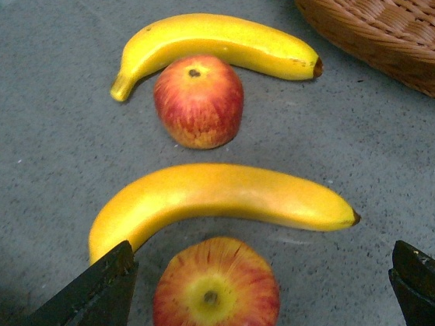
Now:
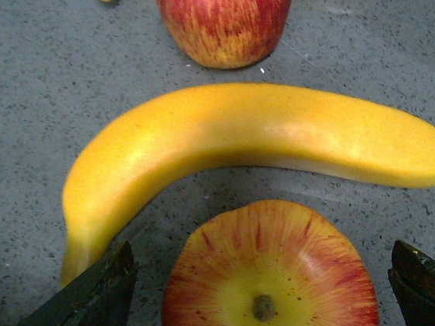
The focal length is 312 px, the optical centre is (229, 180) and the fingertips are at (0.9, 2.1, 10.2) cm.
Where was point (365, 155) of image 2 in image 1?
[286, 209]
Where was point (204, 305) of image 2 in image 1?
[177, 296]
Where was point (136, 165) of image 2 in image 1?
[138, 215]
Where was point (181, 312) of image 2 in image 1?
[164, 300]
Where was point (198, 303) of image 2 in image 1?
[173, 295]
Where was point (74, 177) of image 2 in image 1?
[96, 223]
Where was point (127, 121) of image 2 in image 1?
[133, 187]
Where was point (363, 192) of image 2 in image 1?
[293, 234]
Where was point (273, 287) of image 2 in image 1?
[216, 285]
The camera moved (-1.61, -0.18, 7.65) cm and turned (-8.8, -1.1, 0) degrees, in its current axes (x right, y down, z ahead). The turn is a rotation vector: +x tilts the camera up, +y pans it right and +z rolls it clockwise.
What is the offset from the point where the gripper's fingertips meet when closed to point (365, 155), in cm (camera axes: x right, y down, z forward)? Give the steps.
Match in image 1: (286, 209)
Lens distortion: small
Without the rotation = (286, 209) rotated by (8.8, 1.1, 0) degrees = (292, 161)
Disparity in x = 292 - 365 = -73 px
Pixels from centre = 292 - 229 = 63 px
Depth = (focal length * move right - pixels from centre * move ahead) / disparity = (312 * (-1.61) - 63 * 7.65) / (-73) = (-502.32 - 481.95) / (-73) = -984.27 / (-73) = 13.5 cm
Right of the camera = (x - centre x) * depth / focal length = (365 - 229) * 13.5 / 312 = 5.9 cm
Down from the camera = (y - centre y) * depth / focal length = (155 - 180) * 13.5 / 312 = -1.1 cm
From the fingertips = (right, down, depth) - fingertips = (5.9, -1.1, 13.5) - (0.9, 2.1, 10.2) = (5.0, -3.2, 3.3) cm
If I closed now, would that point be between the fingertips? no
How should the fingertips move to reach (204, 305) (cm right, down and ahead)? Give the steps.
Match in image 1: (177, 296)
Lens distortion: small
Without the rotation = (177, 296) rotated by (8.8, 1.1, 0) degrees = (185, 244)
Disparity in y = 244 - 305 = -61 px
Pixels from centre = 244 - 180 = 64 px
Depth = (focal length * move down - pixels from centre * move ahead) / disparity = (312 * (-0.18) - 64 * 7.65) / (-61) = (-56.16 - 489.6) / (-61) = -545.76 / (-61) = 8.9 cm
Right of the camera = (x - centre x) * depth / focal length = (204 - 229) * 8.9 / 312 = -0.7 cm
Down from the camera = (y - centre y) * depth / focal length = (305 - 180) * 8.9 / 312 = 3.6 cm
From the fingertips = (right, down, depth) - fingertips = (-0.7, 3.6, 8.9) - (0.9, 2.1, 10.2) = (-1.6, 1.5, -1.3) cm
If I closed now, would that point be between the fingertips? yes
